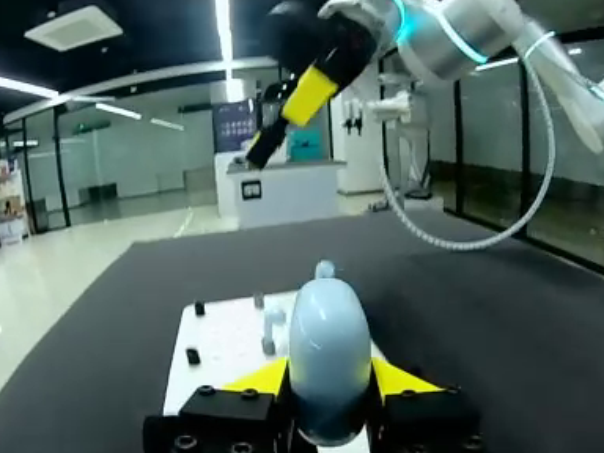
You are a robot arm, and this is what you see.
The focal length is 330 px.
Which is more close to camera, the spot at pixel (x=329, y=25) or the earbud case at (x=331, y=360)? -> The earbud case at (x=331, y=360).
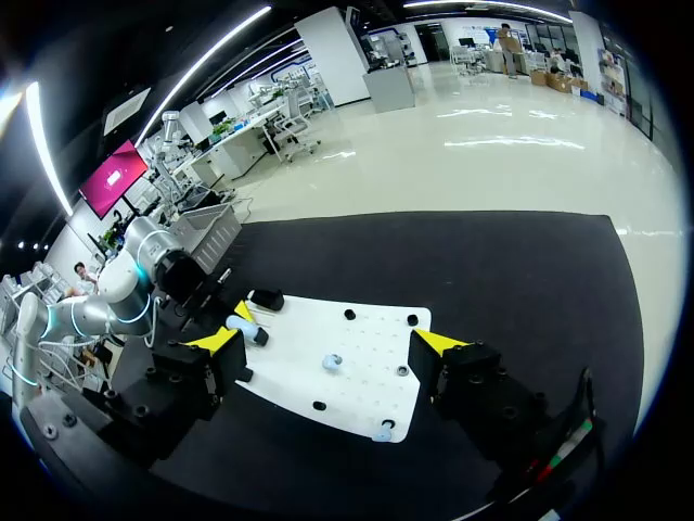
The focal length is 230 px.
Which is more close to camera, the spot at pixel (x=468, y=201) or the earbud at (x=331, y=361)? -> The earbud at (x=331, y=361).
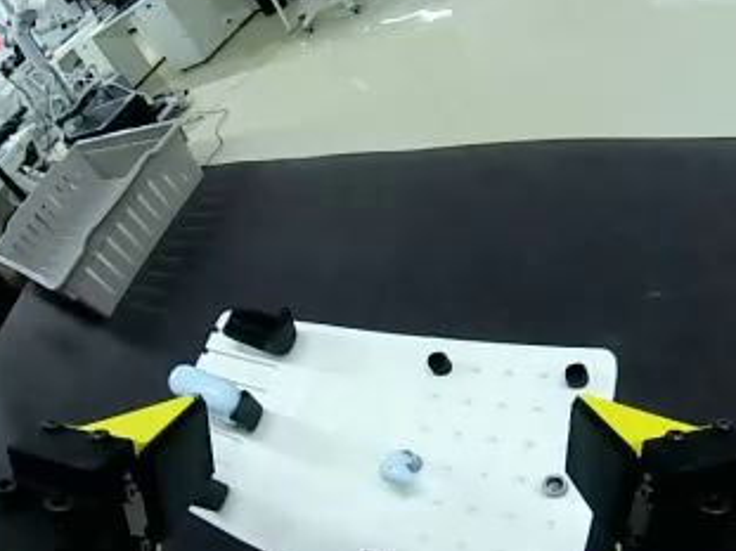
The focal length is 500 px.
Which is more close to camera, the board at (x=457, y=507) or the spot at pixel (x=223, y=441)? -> The board at (x=457, y=507).
